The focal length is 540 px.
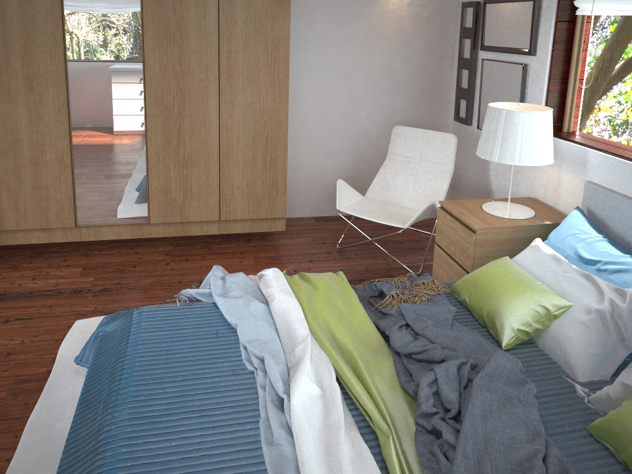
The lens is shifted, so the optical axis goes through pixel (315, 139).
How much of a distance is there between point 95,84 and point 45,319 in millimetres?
1321

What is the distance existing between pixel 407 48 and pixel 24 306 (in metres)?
3.05

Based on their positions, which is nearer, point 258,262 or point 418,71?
point 258,262

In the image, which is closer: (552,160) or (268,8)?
(552,160)

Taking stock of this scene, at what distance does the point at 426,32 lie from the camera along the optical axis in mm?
4178

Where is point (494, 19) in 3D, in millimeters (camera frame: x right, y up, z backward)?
(1203, 810, -3638)

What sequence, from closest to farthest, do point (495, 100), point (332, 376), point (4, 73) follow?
point (332, 376) → point (4, 73) → point (495, 100)

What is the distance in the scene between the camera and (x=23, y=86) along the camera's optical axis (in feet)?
10.2

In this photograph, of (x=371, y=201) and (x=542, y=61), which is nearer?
(x=542, y=61)

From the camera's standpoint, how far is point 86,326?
2646 mm

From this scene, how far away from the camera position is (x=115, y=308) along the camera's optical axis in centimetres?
283

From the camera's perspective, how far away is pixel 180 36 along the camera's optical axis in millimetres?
3226

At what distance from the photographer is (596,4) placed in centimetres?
287

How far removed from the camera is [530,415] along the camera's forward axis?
4.97 ft

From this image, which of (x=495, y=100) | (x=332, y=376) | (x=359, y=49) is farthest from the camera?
(x=359, y=49)

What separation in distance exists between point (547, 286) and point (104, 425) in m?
1.70

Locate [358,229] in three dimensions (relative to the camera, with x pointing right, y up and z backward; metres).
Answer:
(0.27, -0.58, -3.45)

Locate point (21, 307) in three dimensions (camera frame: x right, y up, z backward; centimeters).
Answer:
(-154, -88, -282)

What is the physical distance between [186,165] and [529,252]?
2049 millimetres

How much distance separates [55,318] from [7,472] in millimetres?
1008

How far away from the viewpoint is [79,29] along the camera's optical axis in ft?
10.2

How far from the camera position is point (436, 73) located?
4267 mm

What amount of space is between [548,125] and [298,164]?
77.2 inches
